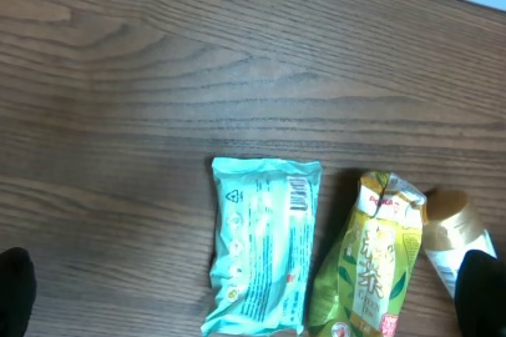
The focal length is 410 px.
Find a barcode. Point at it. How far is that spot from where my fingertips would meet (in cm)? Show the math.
Where the fingertips would meet: pixel (236, 272), depth ≈ 9.5 cm
Barcode: pixel (297, 182), depth ≈ 29.6 cm
Ahead = object depth − fingertip depth = 29.6 − 9.5 = 20.1 cm
Right of the fingertips ≈ 4.2 cm
Down from the fingertips ≈ 0.5 cm
Straight-line distance = √(ahead² + right² + down²) = √(20.1² + 4.2² + 0.5²) = 20.5 cm
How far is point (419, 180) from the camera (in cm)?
33.8
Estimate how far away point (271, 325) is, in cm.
28.2
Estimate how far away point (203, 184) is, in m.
0.304
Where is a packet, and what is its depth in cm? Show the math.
Pixel: (267, 187)
Opposite edges: (215, 246), (311, 252)
Span in the image = √((311 − 215)² + (252 − 246)²) = 96 px
Actual span ≈ 6.9 cm
Distance = focal length × actual span / span in the image = 410 × 6.9 / 96 = 29.5 cm
